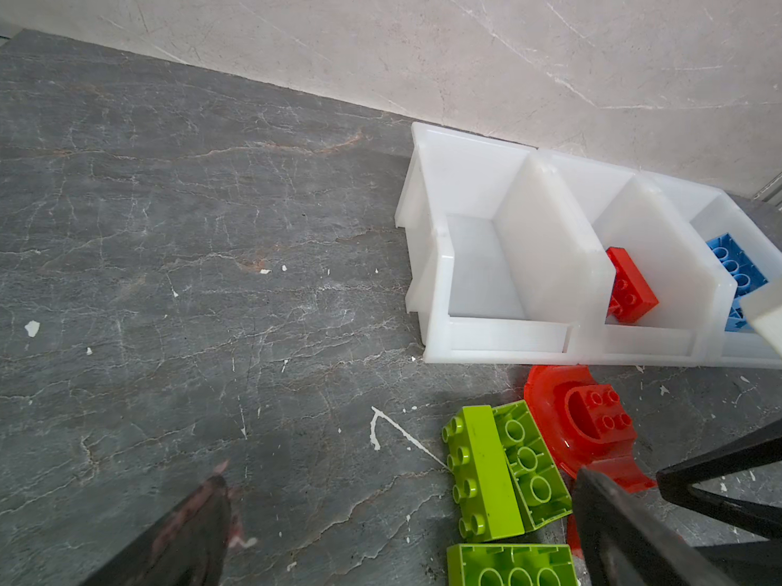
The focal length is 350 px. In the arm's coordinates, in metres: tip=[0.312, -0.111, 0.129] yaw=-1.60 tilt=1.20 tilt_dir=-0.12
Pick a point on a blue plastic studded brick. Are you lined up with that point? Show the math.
Blue plastic studded brick: at (747, 273)
Going straight down, the gripper lands at: (348, 566)
Offset right in the picture ≈ 0.337 m
Offset up in the picture ≈ 0.208 m
Picture right, in the arm's axes = (cos(yaw), sin(yaw)) = (cos(-1.60), sin(-1.60)) = (-0.029, -1.000)
Picture up, in the arm's axes = (-sin(yaw), cos(yaw)) = (1.000, -0.029)
Move = offset right × picture right + offset up × picture up = 0.337 × (-0.029, -1.000) + 0.208 × (1.000, -0.029) = (0.198, -0.343) m
New position = tip + move = (0.312, -0.111) + (0.198, -0.343) = (0.510, -0.454) m
Distance to move = √(0.198² + (-0.343)²) = 0.396 m
Lined up (within 0.02 m)? 0.396 ≥ 0.02, so no
